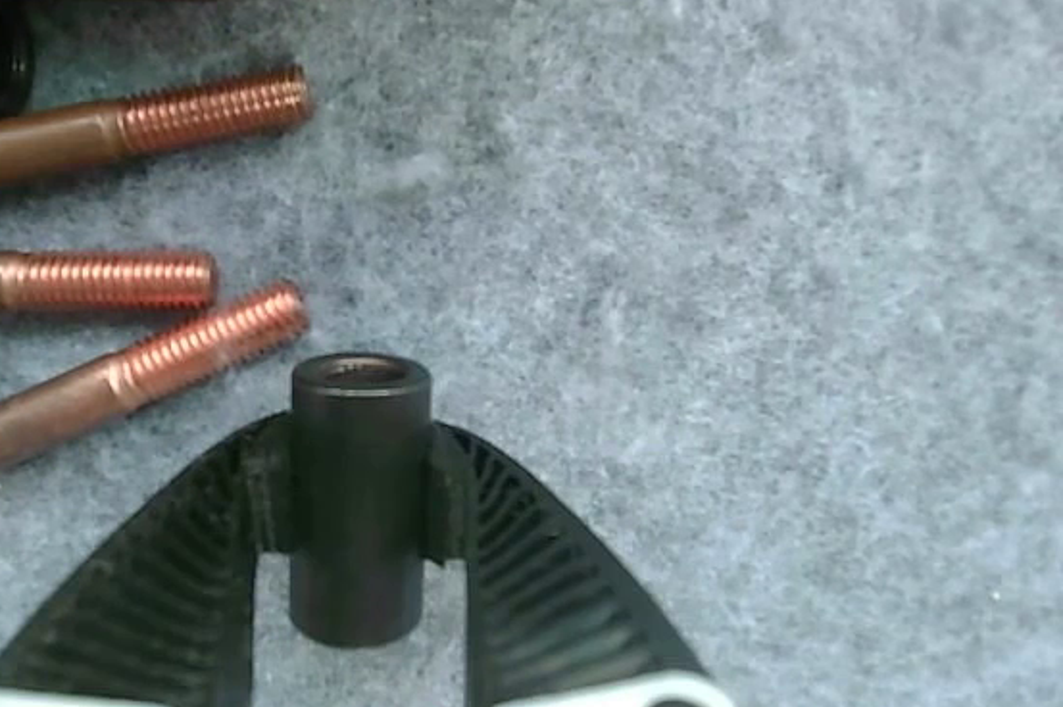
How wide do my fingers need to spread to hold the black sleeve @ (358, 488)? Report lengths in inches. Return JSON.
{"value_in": 0.7}

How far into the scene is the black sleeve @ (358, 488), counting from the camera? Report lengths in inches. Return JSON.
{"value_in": 4.4}

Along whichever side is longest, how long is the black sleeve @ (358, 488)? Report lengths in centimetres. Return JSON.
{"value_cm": 3.9}

